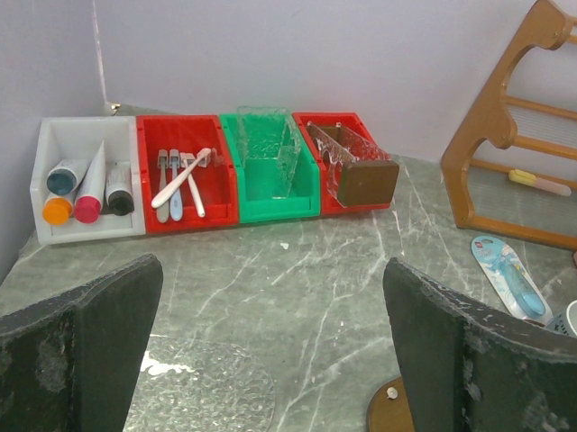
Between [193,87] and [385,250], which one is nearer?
[385,250]

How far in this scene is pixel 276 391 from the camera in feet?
1.357

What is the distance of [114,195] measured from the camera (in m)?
0.470

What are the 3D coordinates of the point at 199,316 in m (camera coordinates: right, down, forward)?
(-0.105, 0.119, 0.457)

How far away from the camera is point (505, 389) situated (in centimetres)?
6.6

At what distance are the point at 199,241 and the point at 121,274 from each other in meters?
0.422

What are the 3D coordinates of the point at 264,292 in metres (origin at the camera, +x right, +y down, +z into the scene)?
(-0.031, 0.098, 0.495)

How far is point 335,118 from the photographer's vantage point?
66.0 centimetres

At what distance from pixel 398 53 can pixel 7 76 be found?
0.542 m

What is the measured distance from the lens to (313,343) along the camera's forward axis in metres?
0.460

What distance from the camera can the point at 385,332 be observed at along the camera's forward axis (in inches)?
19.21

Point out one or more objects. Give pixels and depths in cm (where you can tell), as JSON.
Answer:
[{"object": "clear glass disc", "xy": [202, 391]}, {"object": "green bin", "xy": [271, 171], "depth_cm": 65.1}]

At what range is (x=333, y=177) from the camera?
551mm

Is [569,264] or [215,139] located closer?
[215,139]

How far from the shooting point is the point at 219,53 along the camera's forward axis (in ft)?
2.123

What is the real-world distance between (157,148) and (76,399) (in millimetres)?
554

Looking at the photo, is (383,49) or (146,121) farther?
(383,49)

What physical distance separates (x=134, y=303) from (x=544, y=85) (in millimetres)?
747
